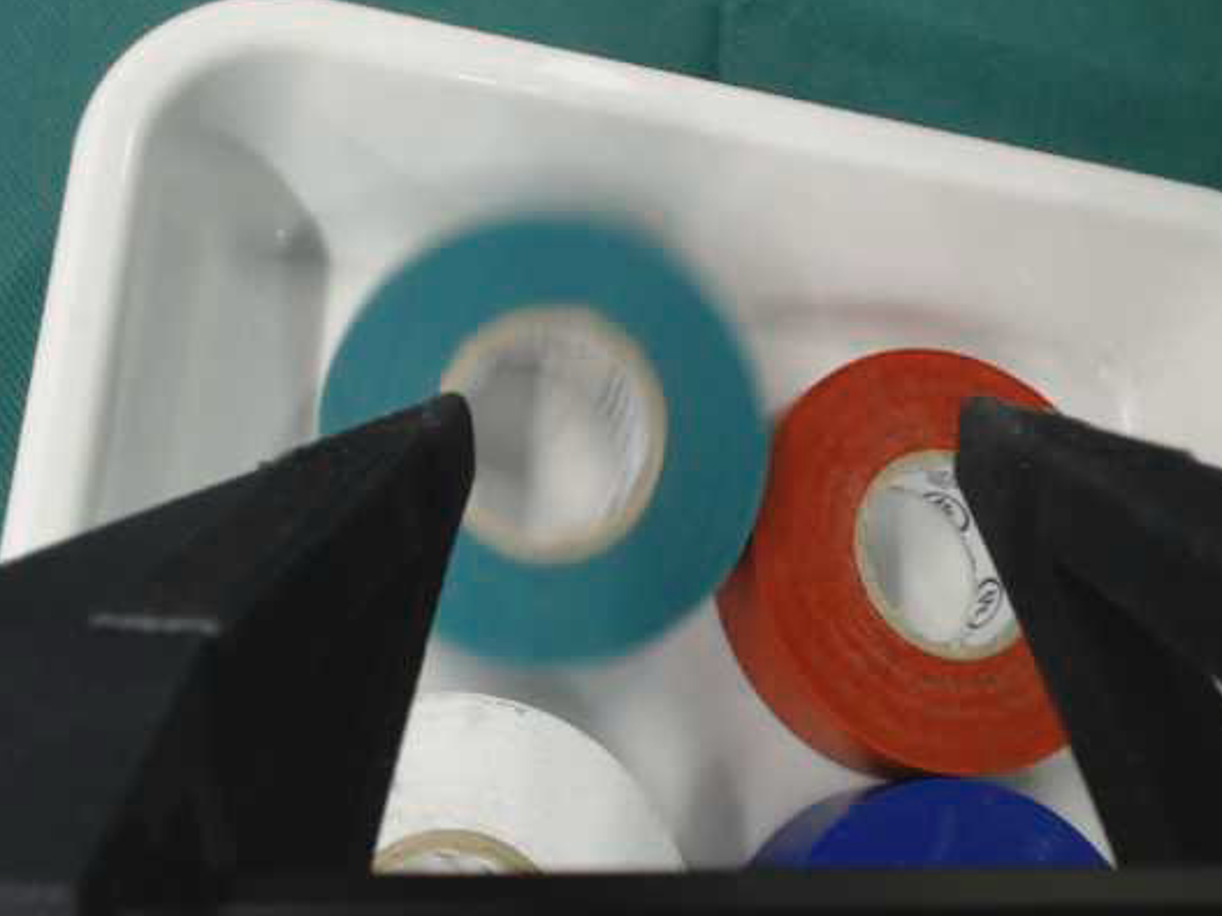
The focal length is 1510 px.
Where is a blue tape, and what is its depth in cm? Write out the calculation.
Pixel: (942, 822)
Endpoints: (784, 823), (1067, 823)
Apparent span = 1067 − 784 = 283 px
Actual span ≈ 4.7 cm
Distance = focal length × actual span ÷ apparent span = 1510 × 4.7 ÷ 283 = 25.1 cm
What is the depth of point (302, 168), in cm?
24.8
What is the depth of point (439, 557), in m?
0.143
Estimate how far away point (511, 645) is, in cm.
22.7
